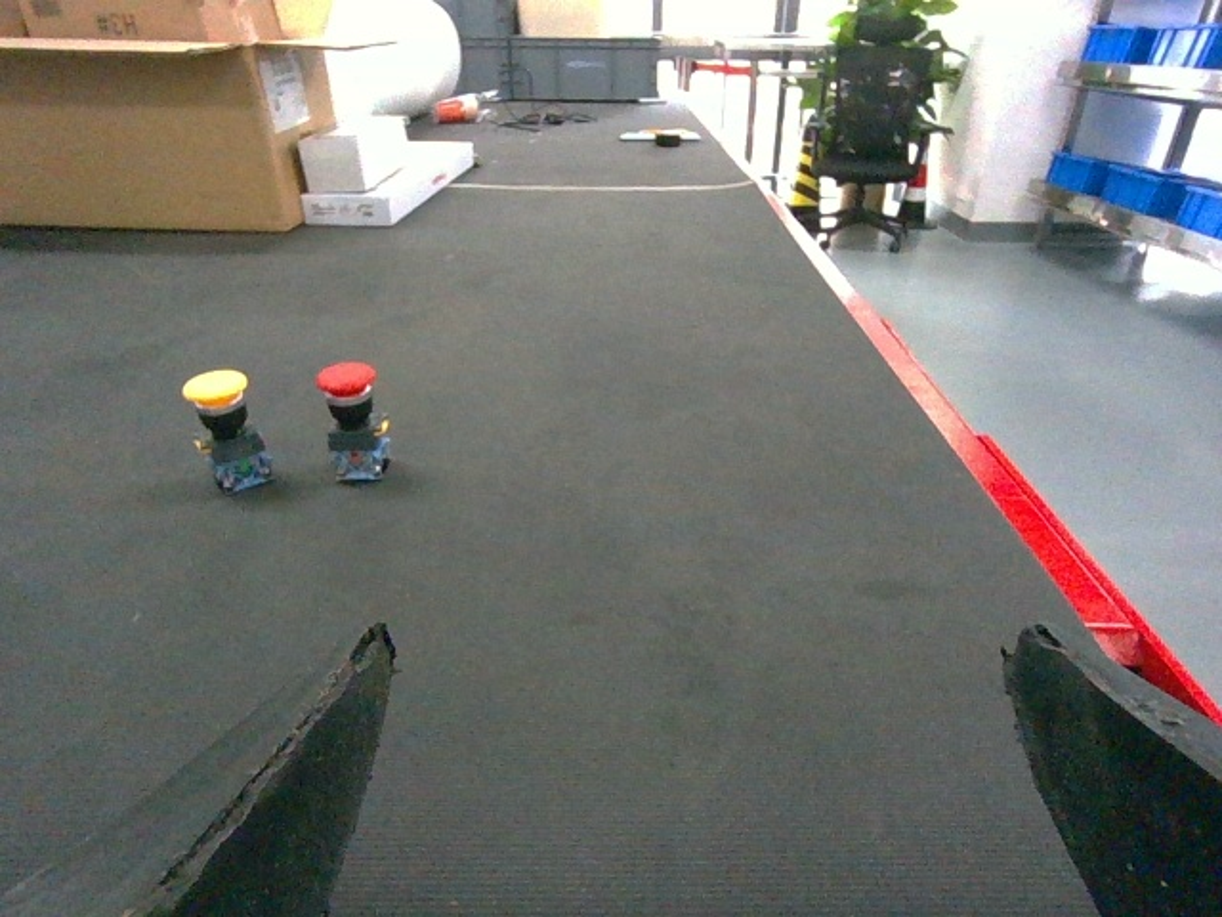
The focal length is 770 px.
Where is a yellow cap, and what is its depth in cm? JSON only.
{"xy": [214, 390], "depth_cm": 49.1}
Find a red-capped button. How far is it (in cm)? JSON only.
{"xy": [340, 381], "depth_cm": 50.3}
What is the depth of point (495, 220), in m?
1.217
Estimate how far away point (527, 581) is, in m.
0.449
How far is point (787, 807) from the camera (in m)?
0.327
